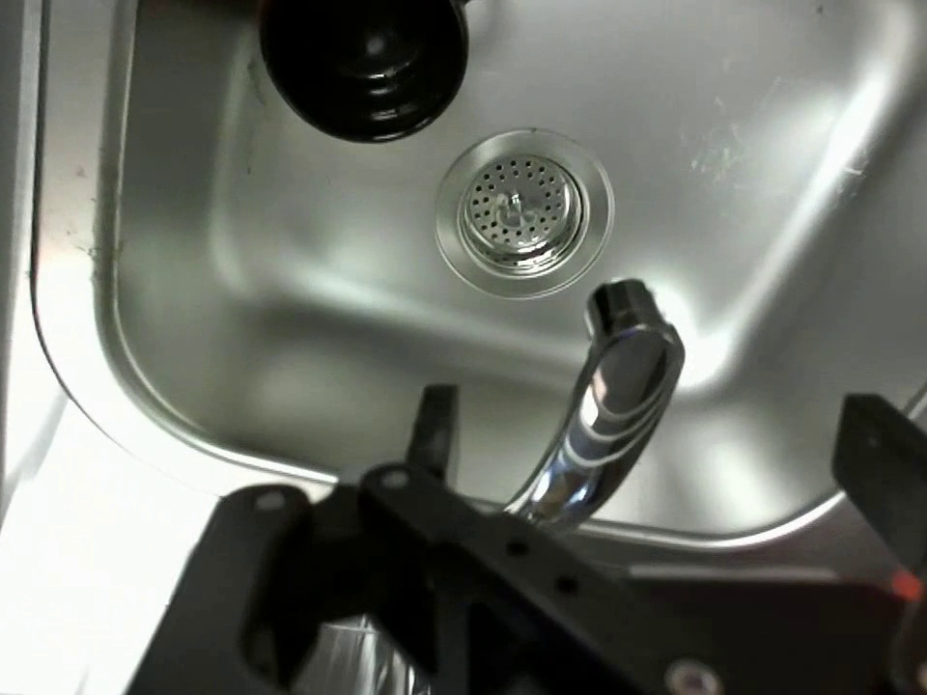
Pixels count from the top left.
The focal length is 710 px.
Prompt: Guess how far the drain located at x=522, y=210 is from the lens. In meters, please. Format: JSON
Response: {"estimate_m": 0.484}

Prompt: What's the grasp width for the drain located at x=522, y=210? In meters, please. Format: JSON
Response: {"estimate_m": 0.119}

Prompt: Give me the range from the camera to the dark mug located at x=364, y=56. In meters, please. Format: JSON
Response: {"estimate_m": 0.320}

